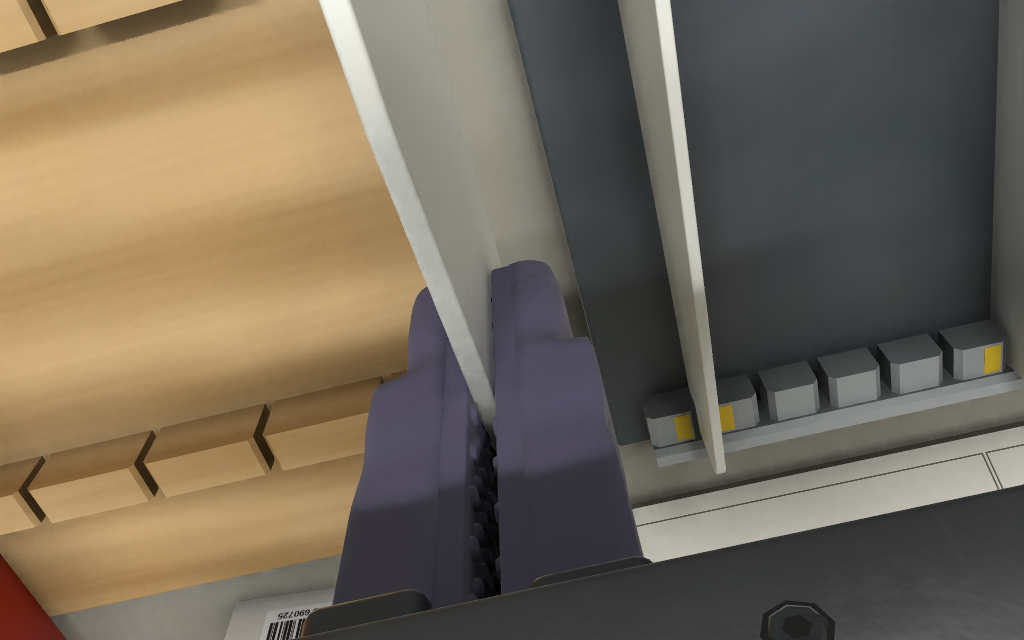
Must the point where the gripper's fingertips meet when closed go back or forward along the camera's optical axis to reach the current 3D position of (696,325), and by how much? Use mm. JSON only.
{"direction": "forward", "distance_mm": 70}

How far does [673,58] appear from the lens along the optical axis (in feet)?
0.564

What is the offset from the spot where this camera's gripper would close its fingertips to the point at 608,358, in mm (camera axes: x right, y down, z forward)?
(35, 13, 133)

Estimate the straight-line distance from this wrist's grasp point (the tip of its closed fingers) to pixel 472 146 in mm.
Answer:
120

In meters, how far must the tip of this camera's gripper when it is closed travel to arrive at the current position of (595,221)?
0.115

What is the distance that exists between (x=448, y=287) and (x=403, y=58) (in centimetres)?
3.0

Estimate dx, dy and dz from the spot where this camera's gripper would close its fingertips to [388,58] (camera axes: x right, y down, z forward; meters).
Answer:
(-0.011, -0.029, -0.056)

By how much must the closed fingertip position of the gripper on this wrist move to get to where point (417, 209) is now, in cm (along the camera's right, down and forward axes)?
(-0.7, -1.2, -5.7)

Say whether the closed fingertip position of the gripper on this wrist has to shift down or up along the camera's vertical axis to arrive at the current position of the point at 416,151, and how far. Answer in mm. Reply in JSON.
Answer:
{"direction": "up", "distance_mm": 20}

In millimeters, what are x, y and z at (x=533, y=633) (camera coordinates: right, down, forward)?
(2, 23, 62)

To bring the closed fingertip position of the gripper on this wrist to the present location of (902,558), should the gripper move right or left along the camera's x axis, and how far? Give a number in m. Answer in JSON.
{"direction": "right", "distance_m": 0.030}

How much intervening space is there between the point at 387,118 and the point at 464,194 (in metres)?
0.051

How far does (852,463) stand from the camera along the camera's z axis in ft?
1.048

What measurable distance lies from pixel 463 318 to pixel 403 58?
0.034 metres

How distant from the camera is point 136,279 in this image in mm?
270

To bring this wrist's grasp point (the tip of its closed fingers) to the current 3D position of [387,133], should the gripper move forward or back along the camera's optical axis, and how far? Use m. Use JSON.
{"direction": "back", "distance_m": 0.064}

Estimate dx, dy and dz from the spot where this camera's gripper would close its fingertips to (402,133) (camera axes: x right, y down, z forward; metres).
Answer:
(-0.009, -0.020, -0.059)

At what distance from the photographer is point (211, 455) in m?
0.281

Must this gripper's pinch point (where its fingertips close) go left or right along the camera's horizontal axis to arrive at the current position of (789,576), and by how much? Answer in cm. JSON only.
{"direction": "right", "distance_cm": 2.3}

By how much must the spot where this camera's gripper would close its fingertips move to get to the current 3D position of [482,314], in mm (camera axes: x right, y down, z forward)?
(-1, -1, -28)
